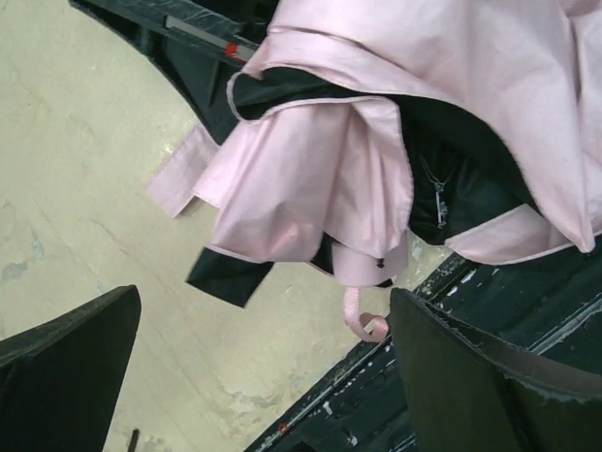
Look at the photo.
Of the spot at (x=582, y=416) and the spot at (x=142, y=330), which lies nearer to the camera? The spot at (x=582, y=416)
Estimate how far from the lens the spot at (x=259, y=220) is. Give it in centimeters. 18.2 centimeters
What is the depth value of the spot at (x=282, y=403) (centimeters)? 33.3 centimeters
